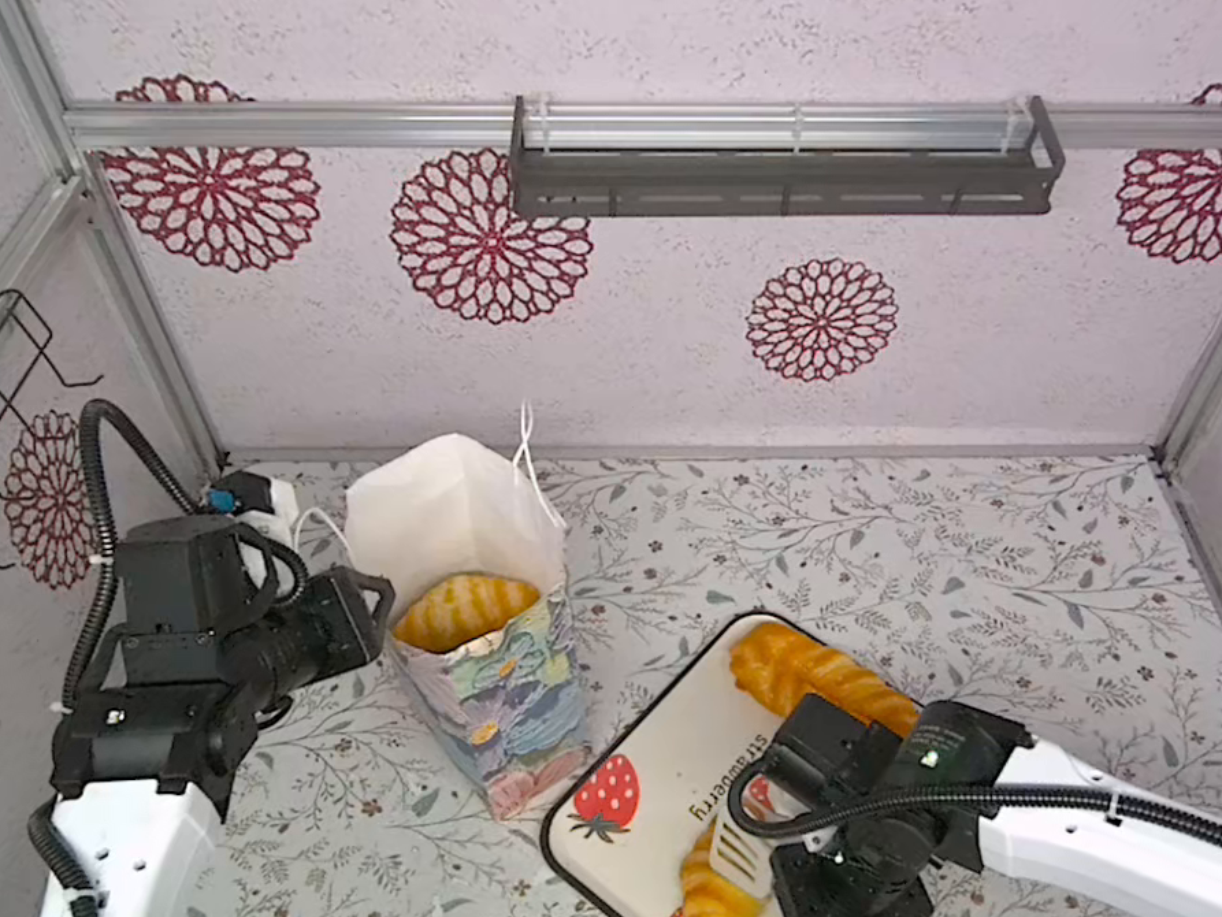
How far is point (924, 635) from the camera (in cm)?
107.6
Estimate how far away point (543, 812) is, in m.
0.938
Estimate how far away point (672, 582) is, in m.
1.127
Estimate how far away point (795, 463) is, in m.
1.236
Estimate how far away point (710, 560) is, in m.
1.147
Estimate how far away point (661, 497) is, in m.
1.208
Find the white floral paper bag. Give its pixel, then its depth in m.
(476, 580), 0.945 m
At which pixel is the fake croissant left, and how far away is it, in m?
(455, 605), 0.934 m
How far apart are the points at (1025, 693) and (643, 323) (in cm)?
57.2
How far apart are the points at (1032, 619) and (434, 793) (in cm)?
64.5
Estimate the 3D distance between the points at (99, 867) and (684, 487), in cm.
83.2
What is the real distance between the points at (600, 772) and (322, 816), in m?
0.260
